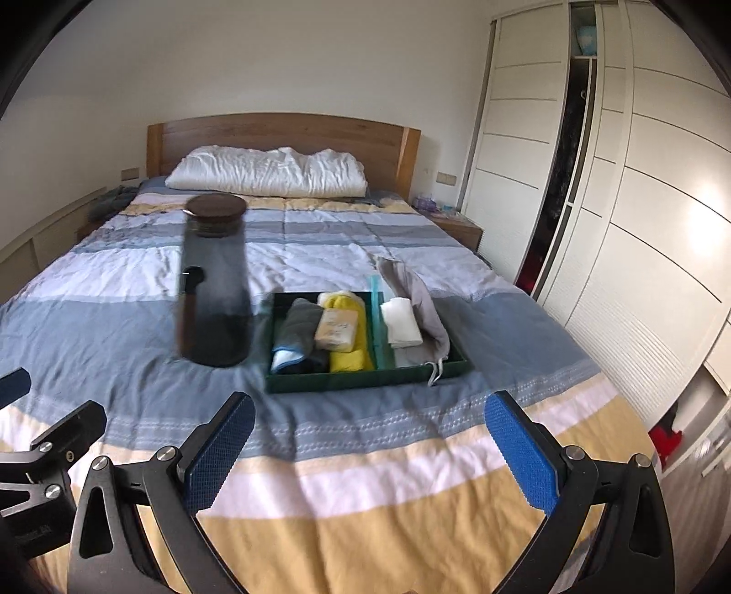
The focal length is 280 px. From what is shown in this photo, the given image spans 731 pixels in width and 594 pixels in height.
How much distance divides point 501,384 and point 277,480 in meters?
0.358

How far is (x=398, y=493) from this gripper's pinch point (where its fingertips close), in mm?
206

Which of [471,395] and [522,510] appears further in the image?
[471,395]

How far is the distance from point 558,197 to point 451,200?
2.945 feet

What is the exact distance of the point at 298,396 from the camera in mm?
352

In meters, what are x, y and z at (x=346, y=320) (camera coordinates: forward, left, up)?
(0.414, 0.033, -0.012)

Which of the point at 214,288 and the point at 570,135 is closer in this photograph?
the point at 214,288

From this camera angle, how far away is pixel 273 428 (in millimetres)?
302

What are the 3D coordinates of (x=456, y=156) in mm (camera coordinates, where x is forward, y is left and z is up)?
(1777, -635, 1151)

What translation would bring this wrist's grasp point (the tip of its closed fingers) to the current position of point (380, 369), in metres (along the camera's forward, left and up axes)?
(0.248, -0.014, -0.040)

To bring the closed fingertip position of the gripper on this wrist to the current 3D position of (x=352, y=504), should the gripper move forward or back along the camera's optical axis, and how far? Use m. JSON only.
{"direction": "forward", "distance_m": 0.114}

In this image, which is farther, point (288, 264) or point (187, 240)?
point (288, 264)

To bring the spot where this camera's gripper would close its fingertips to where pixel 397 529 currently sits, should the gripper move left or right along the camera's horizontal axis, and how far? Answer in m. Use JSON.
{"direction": "right", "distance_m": 0.027}

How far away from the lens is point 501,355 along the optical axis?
1.576 ft

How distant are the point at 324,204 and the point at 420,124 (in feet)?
3.302

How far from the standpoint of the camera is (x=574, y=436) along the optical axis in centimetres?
33.5

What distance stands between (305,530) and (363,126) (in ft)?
6.128

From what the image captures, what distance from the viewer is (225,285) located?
12.81 inches

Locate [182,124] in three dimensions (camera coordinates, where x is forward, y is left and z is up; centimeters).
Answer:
(114.4, 114.7, 115.7)

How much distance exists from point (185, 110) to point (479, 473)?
6.919ft

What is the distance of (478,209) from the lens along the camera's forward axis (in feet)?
5.892

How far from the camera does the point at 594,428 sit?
0.348 m

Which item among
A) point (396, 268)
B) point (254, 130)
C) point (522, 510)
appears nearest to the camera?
point (522, 510)

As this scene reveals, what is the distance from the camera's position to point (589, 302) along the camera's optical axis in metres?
1.052

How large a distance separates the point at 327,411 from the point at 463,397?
198 mm

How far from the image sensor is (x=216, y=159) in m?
1.105

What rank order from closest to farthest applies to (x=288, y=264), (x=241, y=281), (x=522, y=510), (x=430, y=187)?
(x=522, y=510), (x=241, y=281), (x=288, y=264), (x=430, y=187)
